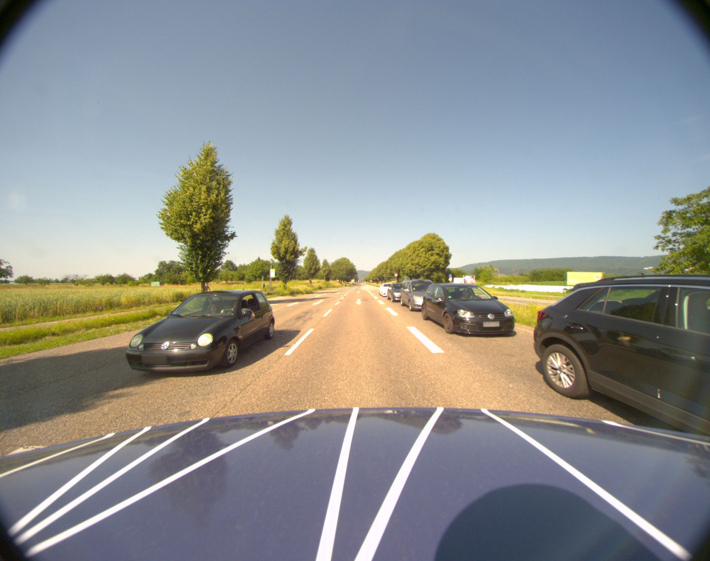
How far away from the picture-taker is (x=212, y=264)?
17.2 metres

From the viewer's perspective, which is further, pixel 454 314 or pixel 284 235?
pixel 284 235

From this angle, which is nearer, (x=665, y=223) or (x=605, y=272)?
(x=665, y=223)

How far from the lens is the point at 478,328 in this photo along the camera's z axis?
6440 mm

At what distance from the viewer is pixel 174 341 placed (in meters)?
4.29

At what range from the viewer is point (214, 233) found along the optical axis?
1665 centimetres

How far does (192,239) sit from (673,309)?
63.2ft

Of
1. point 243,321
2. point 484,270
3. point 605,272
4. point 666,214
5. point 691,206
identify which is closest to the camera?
point 243,321

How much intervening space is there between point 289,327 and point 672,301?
30.5 feet

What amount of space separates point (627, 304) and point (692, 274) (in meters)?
29.1

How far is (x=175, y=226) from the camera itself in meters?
15.1

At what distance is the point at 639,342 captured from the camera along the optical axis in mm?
2364

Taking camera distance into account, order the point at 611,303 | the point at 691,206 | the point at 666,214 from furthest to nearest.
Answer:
the point at 666,214, the point at 691,206, the point at 611,303

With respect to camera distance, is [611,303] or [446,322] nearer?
[611,303]

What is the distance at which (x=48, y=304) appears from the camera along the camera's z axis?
521 inches

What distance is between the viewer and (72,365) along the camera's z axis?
558cm

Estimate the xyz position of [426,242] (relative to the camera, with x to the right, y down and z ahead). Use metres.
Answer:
(21.12, -12.24, 75.52)

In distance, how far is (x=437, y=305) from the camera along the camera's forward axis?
786 centimetres

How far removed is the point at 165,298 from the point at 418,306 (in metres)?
20.8

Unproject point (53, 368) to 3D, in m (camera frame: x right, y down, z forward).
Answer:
(-6.57, 1.84, 5.41)

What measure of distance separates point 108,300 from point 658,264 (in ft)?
141

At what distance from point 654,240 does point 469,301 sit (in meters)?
28.1

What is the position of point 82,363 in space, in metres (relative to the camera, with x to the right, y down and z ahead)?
(-6.26, 1.83, 5.70)
